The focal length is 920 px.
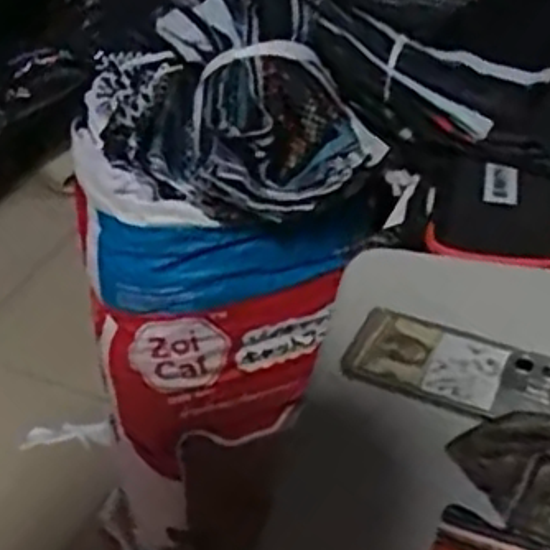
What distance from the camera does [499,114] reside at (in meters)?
0.962

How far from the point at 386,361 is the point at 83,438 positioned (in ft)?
3.718

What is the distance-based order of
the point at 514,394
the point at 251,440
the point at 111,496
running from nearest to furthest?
the point at 514,394 → the point at 251,440 → the point at 111,496

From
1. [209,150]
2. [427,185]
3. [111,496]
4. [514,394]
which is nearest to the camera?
[514,394]

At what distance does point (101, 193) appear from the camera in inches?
41.14

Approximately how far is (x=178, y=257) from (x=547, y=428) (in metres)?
0.528

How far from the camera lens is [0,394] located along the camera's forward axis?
1.752 metres

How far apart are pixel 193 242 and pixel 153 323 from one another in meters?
0.111

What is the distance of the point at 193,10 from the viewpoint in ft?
3.307

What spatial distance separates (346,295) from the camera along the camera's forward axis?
93.4 centimetres

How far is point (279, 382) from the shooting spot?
4.053 feet

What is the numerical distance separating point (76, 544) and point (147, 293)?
0.655 meters

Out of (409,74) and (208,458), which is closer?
(409,74)

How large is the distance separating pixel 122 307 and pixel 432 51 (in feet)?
1.538

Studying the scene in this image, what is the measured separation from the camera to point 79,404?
70.46 inches

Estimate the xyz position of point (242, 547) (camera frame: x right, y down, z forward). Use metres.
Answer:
(-0.044, 0.367, 1.270)

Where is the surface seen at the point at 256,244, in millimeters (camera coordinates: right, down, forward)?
(-22, -35, 1051)

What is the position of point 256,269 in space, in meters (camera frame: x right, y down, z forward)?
(-0.022, -0.007, 1.085)

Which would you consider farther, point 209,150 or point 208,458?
point 208,458

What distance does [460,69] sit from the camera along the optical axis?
1001mm

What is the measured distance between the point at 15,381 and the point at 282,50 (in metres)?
1.042

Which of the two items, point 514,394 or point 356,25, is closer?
point 514,394

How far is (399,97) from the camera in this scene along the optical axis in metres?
1.055
